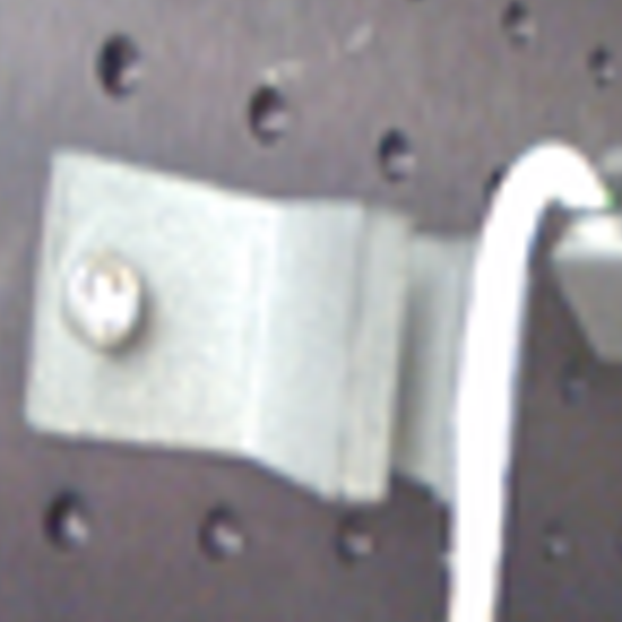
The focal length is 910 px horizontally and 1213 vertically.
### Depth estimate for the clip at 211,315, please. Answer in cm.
Close to 13.0 cm.

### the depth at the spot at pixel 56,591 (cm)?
Approximately 12.3 cm.

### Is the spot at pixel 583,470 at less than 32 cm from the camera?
yes

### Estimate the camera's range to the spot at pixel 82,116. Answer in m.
0.122 m from the camera.

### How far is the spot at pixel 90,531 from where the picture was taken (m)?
Close to 0.126 m.

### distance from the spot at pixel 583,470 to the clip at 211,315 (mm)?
My estimate is 86 mm.

